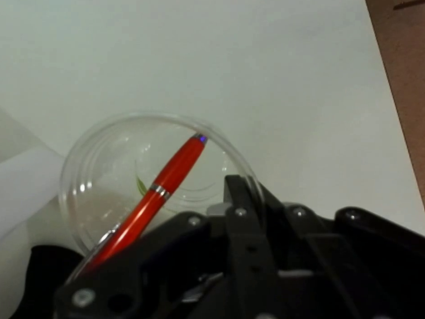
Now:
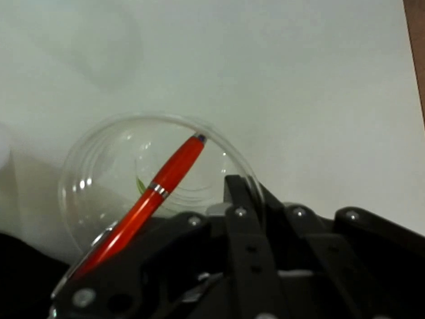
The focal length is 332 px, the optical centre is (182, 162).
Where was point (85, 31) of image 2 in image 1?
[128, 80]
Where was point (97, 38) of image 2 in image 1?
[138, 85]
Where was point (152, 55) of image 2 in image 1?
[182, 96]
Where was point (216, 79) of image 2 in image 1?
[233, 112]
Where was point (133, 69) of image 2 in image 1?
[166, 107]
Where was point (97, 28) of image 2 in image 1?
[138, 78]
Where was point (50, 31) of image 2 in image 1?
[101, 82]
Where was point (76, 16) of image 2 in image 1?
[121, 70]
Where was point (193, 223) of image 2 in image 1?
on the gripper
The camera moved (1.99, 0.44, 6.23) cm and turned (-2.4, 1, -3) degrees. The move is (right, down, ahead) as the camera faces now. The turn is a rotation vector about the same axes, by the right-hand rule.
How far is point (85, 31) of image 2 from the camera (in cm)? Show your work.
Same point in image 1: (128, 80)
Lens distortion: small
Corrected for the turn = (128, 80) rotated by (2.4, -1, 3) degrees = (126, 62)
Disparity in x = 126 - 85 = 41 px
Pixels from centre = 126 - 182 = -56 px
Depth = (focal length * move right - pixels from centre * move ahead) / disparity = (332 * 1.99 - (-56) * 6.23) / 41 = (660.68 - (-348.88)) / 41 = 1009.56 / 41 = 24.6 cm
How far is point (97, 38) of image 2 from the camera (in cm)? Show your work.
Same point in image 1: (138, 85)
Lens distortion: small
Corrected for the turn = (138, 85) rotated by (2.4, -1, 3) degrees = (136, 68)
Disparity in x = 136 - 97 = 39 px
Pixels from centre = 136 - 182 = -46 px
Depth = (focal length * move right - pixels from centre * move ahead) / disparity = (332 * 1.99 - (-46) * 6.23) / 39 = (660.68 - (-286.58)) / 39 = 947.26 / 39 = 24.3 cm
